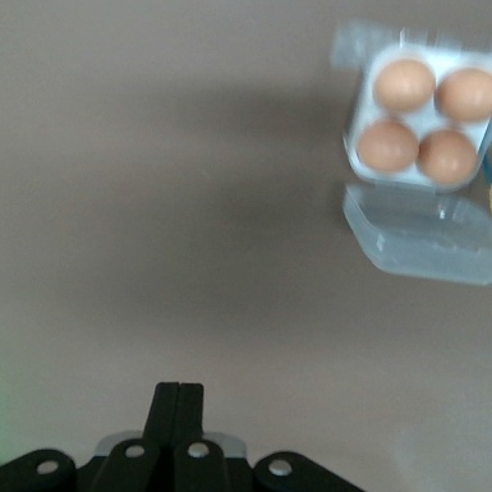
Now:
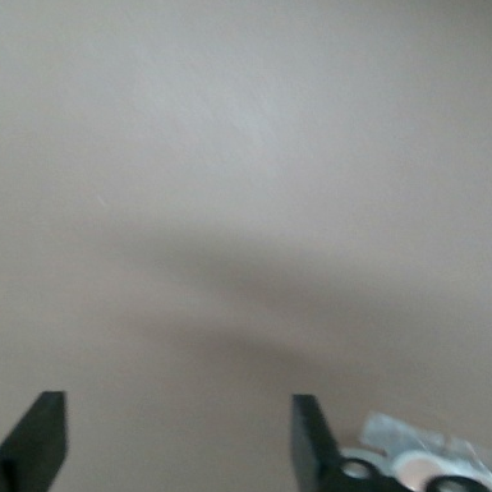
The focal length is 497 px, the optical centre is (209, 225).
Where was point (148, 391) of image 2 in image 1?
[83, 64]
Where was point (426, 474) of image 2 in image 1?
[410, 71]
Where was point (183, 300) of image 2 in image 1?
out of view
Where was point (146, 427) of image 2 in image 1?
[93, 108]
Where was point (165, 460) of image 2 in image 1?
[124, 141]
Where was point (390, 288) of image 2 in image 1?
out of view
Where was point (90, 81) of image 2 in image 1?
out of view
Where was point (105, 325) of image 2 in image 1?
out of view
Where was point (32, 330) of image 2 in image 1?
out of view
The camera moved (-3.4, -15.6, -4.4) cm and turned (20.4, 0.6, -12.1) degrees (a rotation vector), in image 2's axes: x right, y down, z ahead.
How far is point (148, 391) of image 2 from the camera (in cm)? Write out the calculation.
Same point in image 1: (83, 64)
Lens distortion: small
Without the rotation = (83, 64) rotated by (-20.4, -0.6, 12.1) degrees = (101, 223)
Shift in y = 223 − 391 = -168 px
Pixels from centre = 223 − 225 = -2 px
Depth = (focal length × move down − pixels from centre × move ahead) ÷ shift = (497 × (-15.6) − (-2) × (-4.4)) ÷ (-168) = (-7753.2 − 8.8) ÷ (-168) = -7762 ÷ (-168) = 46.2 cm
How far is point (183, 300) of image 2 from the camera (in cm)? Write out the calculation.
Same point in image 1: out of view, so can't triangulate
Estimated depth ≈ 44.5 cm
